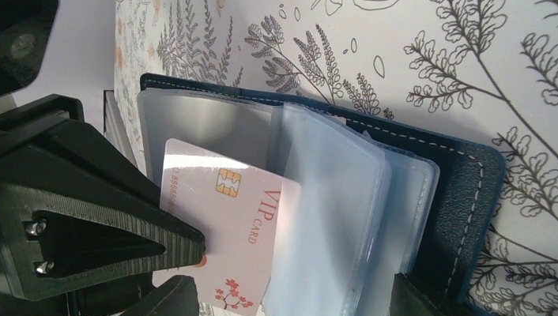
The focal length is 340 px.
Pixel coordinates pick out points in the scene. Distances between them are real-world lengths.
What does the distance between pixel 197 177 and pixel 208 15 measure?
11.3 cm

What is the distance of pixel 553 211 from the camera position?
0.07 meters

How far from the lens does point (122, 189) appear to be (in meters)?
0.14

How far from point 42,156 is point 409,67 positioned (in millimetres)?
133

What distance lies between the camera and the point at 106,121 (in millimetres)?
564

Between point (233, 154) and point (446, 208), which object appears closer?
point (446, 208)

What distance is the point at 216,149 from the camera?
0.466 ft

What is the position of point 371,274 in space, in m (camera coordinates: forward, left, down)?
(0.093, -0.026, 0.033)

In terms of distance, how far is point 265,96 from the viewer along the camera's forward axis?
0.15 metres

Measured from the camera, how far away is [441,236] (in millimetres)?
83

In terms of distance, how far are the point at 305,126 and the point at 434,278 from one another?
6.2 centimetres

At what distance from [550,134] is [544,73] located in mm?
12

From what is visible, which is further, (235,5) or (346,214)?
(235,5)

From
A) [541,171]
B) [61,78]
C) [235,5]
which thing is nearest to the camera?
[541,171]

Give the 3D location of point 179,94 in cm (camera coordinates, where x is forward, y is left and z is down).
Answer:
(14.2, 4.1, -2.6)

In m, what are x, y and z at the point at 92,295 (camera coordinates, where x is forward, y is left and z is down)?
(0.338, 0.186, 0.137)

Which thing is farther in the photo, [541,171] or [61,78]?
[61,78]

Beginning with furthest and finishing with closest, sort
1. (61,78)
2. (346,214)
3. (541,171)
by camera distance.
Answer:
1. (61,78)
2. (346,214)
3. (541,171)

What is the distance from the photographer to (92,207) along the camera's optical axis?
0.13 metres

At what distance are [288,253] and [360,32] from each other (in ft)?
0.27

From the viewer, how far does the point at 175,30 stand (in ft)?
0.83

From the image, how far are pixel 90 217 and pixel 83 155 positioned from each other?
2.8 cm

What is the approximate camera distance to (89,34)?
478 millimetres
